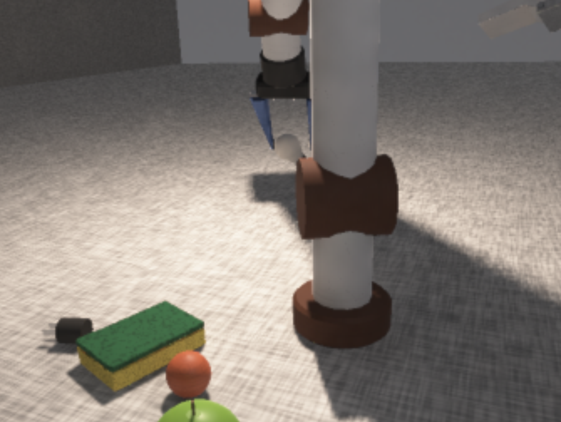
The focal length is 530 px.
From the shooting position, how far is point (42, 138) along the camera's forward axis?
164.3 centimetres

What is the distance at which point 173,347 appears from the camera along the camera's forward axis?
19.78 inches

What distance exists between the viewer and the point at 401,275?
0.677m

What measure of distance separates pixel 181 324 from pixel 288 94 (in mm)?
488

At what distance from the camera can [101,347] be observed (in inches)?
19.13

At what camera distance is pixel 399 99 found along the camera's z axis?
225.7 cm

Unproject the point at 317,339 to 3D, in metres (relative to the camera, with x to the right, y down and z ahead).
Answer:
(0.037, 0.129, 0.524)

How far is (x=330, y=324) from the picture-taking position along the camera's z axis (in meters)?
0.512

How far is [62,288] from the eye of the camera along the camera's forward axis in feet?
2.170

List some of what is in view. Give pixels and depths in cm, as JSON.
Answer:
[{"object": "sponge", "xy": [139, 344], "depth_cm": 49.0}, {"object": "ball", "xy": [188, 374], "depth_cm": 43.8}, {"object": "plug", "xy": [69, 329], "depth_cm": 52.8}]

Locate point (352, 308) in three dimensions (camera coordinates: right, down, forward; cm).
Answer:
(7.2, 10.0, 52.9)

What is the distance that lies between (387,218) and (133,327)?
0.889 ft

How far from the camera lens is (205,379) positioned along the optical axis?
0.445 metres
